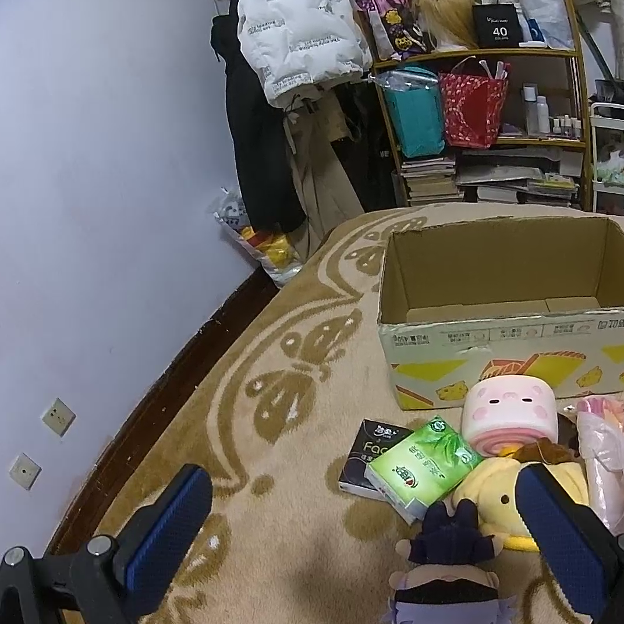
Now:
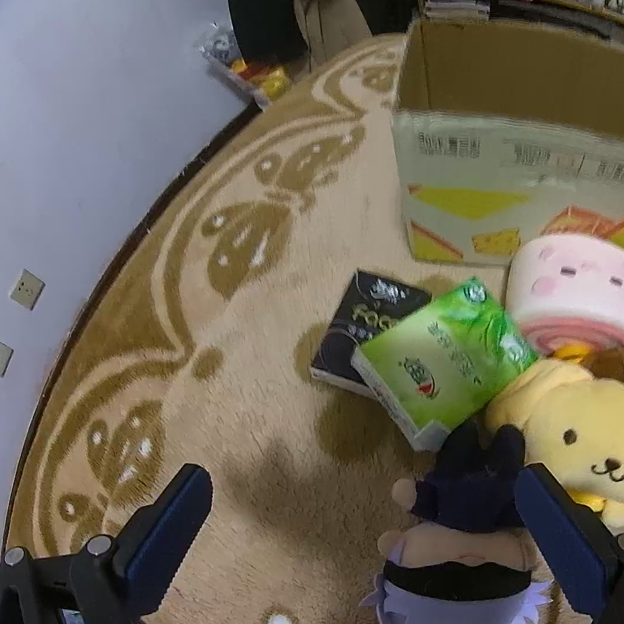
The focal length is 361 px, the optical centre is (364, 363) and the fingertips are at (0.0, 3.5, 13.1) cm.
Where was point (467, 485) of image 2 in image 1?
[443, 533]
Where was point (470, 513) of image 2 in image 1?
[447, 554]
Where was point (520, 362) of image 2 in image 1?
[470, 462]
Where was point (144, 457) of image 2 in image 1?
[212, 548]
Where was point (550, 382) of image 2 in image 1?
[490, 470]
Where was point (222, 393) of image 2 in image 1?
[275, 504]
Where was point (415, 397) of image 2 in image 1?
[404, 488]
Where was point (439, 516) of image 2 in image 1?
[427, 559]
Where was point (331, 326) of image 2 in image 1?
[349, 456]
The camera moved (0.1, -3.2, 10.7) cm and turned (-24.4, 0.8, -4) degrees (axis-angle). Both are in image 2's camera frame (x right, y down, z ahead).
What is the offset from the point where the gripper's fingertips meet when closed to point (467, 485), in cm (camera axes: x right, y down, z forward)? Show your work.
Same point in image 1: (443, 533)
Lens distortion: too large to triangulate
Depth ≈ 13.7 cm
Right of the camera ≈ 4.2 cm
Down from the camera ≈ 5.0 cm
Offset = (right, down, depth) - fingertips = (4.2, 5.0, 13.7) - (0.0, 3.5, 13.1) = (4.2, 1.5, 0.6) cm
Is that point where the fingertips would close? maybe
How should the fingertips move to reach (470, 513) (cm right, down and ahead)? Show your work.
Same point in image 1: (447, 554)
Lens distortion: too large to triangulate
Depth ≈ 13.6 cm
Right of the camera ≈ 4.4 cm
Down from the camera ≈ 6.3 cm
Offset = (right, down, depth) - fingertips = (4.4, 6.3, 13.6) - (0.0, 3.5, 13.1) = (4.4, 2.8, 0.5) cm
Is that point where the fingertips would close? no
